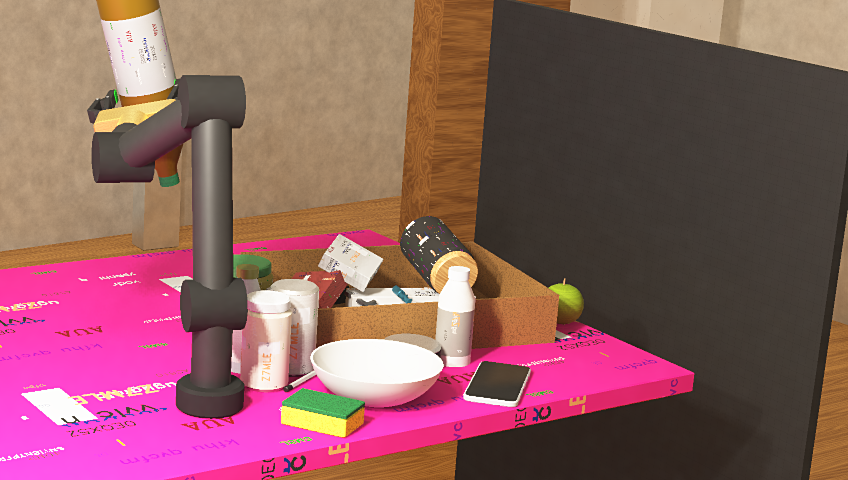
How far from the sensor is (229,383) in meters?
2.039

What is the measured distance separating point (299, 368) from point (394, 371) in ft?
0.423

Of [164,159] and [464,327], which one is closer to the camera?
[464,327]

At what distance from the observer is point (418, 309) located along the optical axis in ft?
7.534

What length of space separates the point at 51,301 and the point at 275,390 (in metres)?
0.488

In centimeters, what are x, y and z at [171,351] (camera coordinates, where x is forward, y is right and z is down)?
(224.6, -35.4, 15.6)

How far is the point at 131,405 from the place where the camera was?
203.9 centimetres

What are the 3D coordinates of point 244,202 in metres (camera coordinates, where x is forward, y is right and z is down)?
(5.872, -0.657, -0.137)

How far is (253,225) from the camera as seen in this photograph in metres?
5.787

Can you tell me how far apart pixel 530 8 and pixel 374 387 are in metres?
1.122

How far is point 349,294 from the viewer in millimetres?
2433

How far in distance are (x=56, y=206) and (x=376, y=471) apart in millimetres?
2070

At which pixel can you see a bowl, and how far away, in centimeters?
[376,368], 218.8 centimeters

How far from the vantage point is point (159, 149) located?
6.692 feet

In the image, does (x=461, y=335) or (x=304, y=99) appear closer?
(x=461, y=335)

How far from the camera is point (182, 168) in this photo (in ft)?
18.534

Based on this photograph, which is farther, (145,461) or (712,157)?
(712,157)

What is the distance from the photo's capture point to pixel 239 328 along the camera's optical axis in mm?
2015
